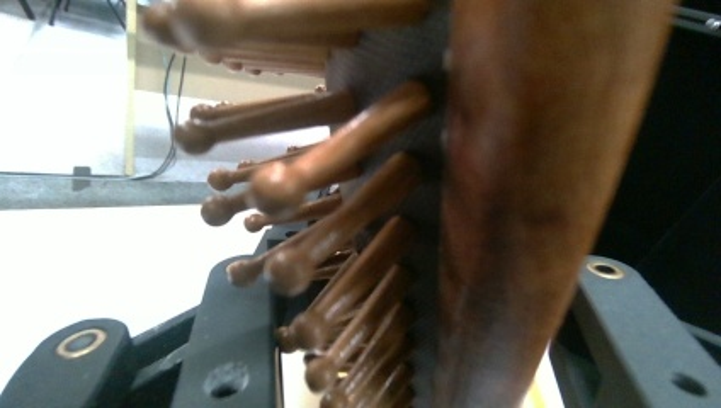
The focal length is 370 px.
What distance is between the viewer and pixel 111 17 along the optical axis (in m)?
2.787

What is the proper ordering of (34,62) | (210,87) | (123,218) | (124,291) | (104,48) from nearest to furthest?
1. (124,291)
2. (123,218)
3. (210,87)
4. (34,62)
5. (104,48)

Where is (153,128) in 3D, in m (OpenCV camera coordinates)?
(-0.745, -0.274, 1.323)

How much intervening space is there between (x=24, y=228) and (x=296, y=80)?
4.127 ft

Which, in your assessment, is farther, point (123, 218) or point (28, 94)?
point (28, 94)

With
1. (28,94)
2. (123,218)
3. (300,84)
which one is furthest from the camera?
(28,94)

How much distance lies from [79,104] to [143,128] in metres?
0.671

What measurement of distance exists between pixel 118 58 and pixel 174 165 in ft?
4.258

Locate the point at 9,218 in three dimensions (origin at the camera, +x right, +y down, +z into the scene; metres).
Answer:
(-0.246, 0.010, 0.256)

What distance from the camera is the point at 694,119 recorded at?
83.8 centimetres

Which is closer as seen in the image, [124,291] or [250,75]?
[124,291]

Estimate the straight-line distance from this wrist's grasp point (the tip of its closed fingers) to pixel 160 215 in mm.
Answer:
261

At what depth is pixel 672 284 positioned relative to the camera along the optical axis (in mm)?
875

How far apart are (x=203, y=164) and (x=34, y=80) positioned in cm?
102.2

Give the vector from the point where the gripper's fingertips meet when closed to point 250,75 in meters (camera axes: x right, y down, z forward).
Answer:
(-0.404, -0.464, 1.211)

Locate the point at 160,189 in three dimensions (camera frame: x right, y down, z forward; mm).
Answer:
(-736, -54, 1353)

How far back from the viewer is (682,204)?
34.06 inches

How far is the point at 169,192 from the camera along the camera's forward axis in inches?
53.31

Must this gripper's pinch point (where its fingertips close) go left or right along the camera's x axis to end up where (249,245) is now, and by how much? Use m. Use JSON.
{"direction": "left", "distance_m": 0.101}

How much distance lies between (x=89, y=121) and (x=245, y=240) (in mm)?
1744

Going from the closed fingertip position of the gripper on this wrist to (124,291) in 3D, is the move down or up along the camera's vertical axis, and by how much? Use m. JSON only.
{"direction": "down", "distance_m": 0.051}

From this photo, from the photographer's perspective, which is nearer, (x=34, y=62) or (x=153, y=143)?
(x=153, y=143)

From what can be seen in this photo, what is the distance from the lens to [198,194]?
1.402 m

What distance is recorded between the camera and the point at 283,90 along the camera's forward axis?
4.644 feet

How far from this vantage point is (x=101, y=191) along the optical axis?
4.106ft

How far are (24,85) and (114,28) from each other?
124.8 cm

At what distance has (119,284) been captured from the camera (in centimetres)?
22.8
